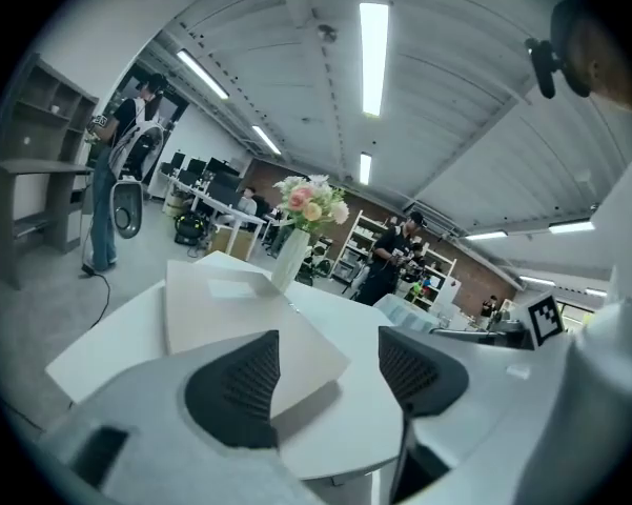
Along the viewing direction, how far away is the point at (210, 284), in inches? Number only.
10.9

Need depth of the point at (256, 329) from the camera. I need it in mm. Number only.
228

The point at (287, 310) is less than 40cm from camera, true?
yes

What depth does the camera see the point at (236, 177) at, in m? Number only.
2.216

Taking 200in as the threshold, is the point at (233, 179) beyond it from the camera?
no

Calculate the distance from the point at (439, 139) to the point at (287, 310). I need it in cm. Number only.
273.2

